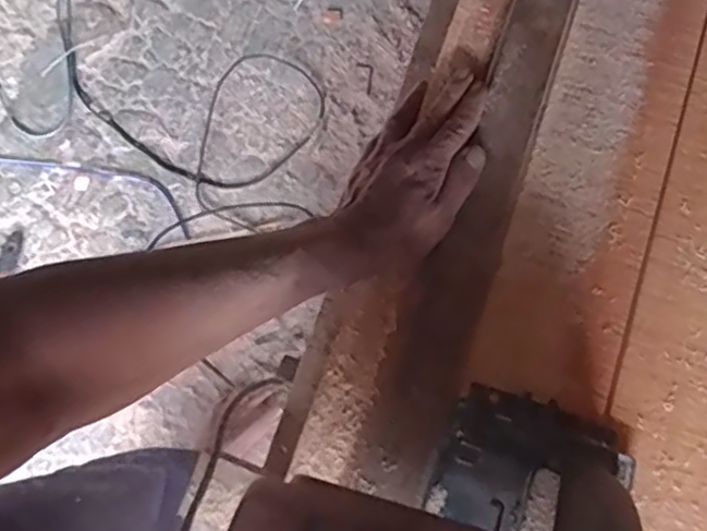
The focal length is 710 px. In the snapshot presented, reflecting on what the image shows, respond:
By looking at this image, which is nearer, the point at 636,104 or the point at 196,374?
the point at 636,104

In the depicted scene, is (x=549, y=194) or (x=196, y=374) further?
(x=196, y=374)

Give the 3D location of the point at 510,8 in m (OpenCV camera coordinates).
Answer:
(0.130, -0.211, 0.555)

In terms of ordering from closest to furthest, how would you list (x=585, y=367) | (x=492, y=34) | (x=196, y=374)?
(x=585, y=367) < (x=492, y=34) < (x=196, y=374)

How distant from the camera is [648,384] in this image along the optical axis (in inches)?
19.59

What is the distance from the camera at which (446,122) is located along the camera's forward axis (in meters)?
0.520

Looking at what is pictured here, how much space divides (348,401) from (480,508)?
11.7 centimetres

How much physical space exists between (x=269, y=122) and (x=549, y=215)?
930mm

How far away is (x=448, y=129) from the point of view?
1.693 feet

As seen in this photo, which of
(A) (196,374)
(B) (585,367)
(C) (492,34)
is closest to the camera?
(B) (585,367)

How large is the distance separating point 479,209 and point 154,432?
3.129ft

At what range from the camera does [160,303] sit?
39.6cm

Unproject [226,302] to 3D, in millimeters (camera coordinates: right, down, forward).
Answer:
(-71, 20, 423)

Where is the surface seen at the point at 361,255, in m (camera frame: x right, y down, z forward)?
(0.008, -0.008, 0.480)

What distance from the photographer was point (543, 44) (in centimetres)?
53.4

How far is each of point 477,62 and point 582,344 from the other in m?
0.233

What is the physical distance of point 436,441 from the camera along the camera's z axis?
0.497 meters

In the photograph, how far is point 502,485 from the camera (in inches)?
19.38

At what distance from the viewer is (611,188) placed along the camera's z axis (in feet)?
1.717

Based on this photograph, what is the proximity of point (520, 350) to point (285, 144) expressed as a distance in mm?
934

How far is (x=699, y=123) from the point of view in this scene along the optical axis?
527mm

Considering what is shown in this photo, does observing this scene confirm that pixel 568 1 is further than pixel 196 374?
No

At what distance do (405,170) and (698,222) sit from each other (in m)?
0.227
